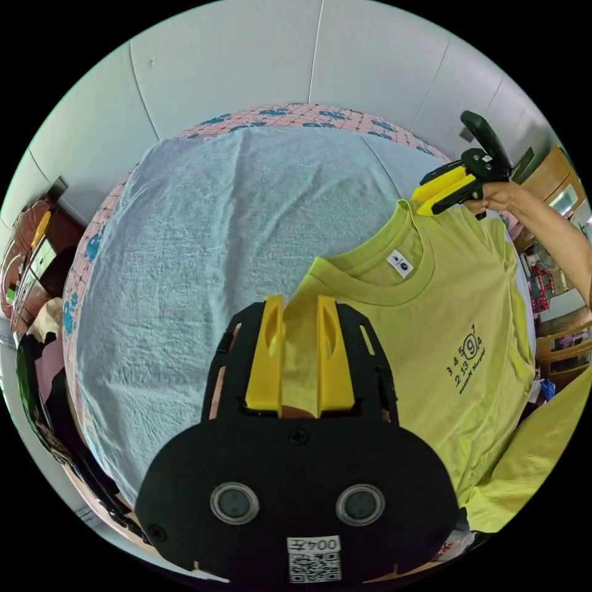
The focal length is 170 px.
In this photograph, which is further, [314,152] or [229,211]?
[314,152]

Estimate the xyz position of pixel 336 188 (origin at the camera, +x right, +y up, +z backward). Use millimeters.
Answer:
(61, 182, -245)

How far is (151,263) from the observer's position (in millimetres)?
190

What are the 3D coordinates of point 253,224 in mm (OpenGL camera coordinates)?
(-61, 101, -214)

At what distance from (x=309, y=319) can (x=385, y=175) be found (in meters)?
0.326

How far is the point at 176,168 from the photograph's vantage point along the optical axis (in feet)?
0.791

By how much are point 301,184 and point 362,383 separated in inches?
11.10

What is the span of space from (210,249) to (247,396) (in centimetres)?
19.5

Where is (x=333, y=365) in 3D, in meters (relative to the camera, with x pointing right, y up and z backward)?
(0.016, -0.029, -0.075)

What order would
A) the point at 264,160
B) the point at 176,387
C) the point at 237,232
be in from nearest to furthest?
the point at 176,387 → the point at 237,232 → the point at 264,160

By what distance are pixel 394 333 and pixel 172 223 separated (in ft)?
1.131

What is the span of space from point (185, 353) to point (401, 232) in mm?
332

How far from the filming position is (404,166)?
11.46 inches

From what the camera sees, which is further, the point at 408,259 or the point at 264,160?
the point at 264,160

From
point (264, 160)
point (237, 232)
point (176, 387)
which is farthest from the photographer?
point (264, 160)

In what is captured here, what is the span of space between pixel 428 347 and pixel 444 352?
35 mm

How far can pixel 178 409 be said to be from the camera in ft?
0.489

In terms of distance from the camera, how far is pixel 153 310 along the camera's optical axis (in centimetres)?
17.5

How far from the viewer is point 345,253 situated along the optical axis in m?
0.214

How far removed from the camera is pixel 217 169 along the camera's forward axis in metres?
0.240

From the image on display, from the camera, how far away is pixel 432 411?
0.536 ft

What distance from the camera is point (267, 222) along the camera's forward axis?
0.217 meters

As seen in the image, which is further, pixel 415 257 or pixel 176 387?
pixel 415 257
